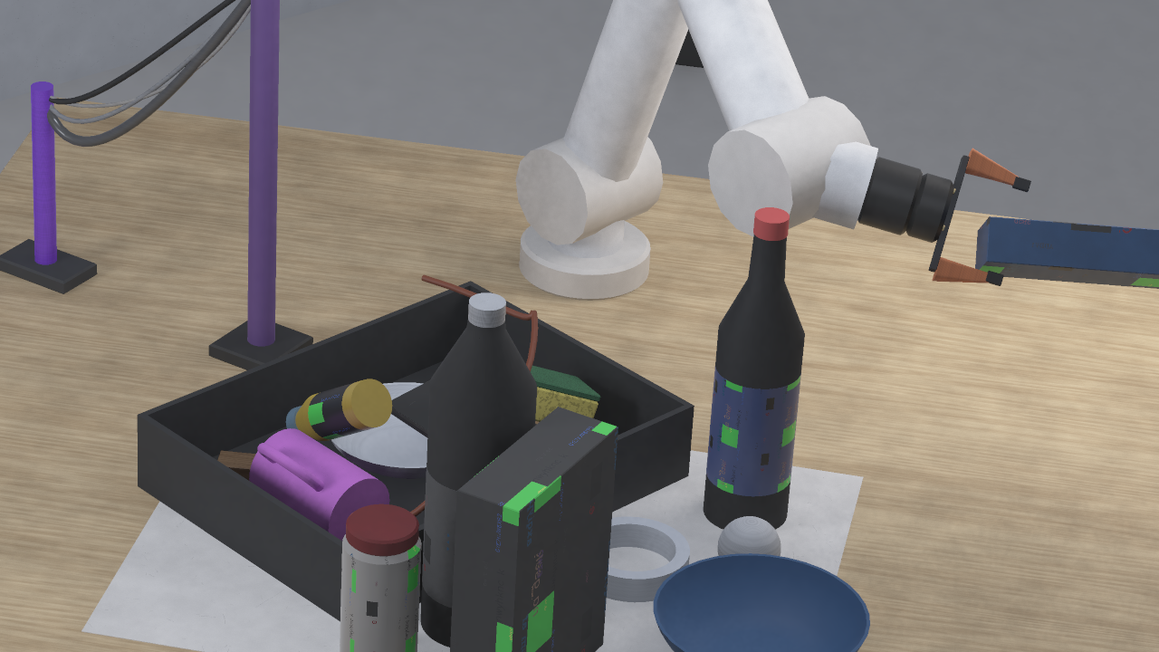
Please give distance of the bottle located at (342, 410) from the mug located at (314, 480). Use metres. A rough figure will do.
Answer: 0.1 m
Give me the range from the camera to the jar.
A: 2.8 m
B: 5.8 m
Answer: A
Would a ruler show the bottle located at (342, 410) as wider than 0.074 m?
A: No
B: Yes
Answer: A
